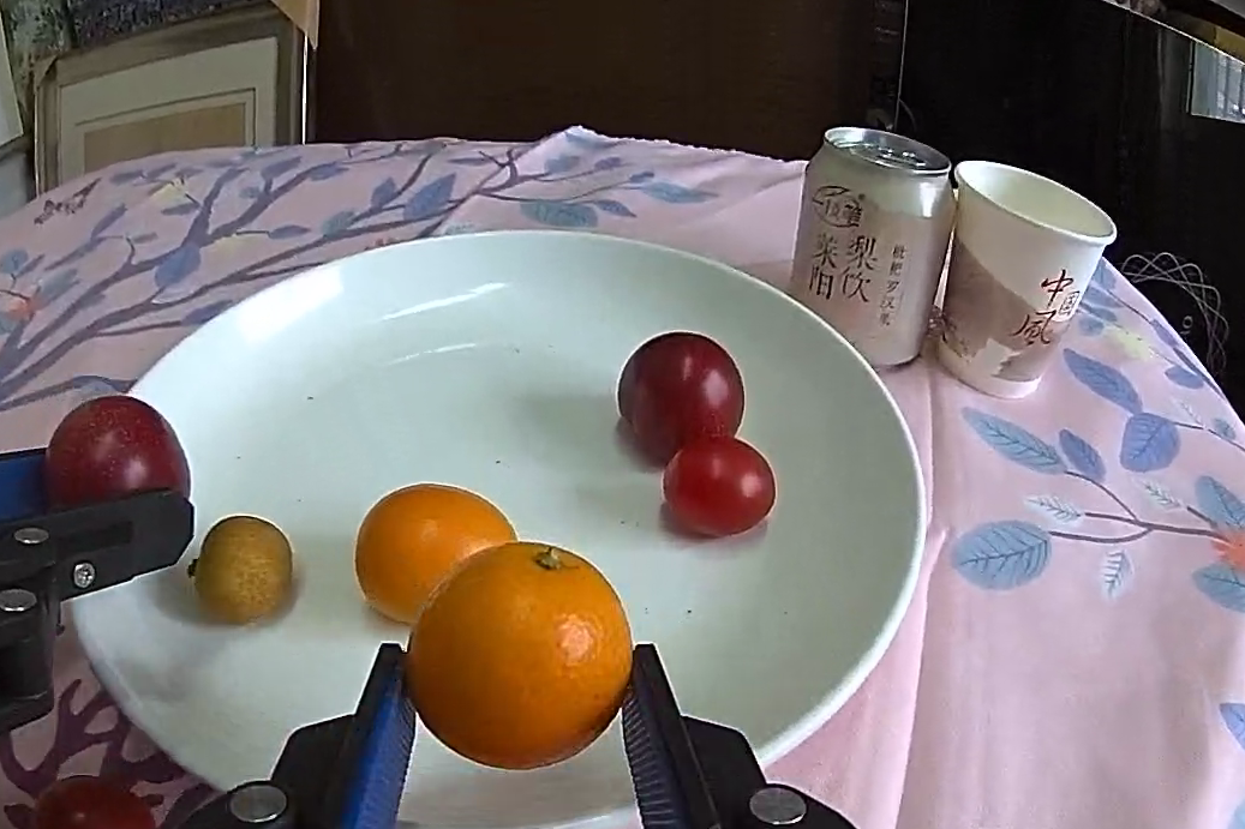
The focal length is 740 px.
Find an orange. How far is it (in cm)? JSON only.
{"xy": [518, 649], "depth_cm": 10.4}
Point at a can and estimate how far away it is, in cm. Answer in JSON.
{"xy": [878, 200], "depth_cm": 23.9}
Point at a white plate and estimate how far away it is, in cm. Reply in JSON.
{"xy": [452, 358], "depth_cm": 28.8}
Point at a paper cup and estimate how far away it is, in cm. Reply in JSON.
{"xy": [1031, 238], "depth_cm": 21.2}
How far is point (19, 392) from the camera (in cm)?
30.5
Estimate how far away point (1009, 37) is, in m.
0.65
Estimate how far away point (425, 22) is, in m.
0.95
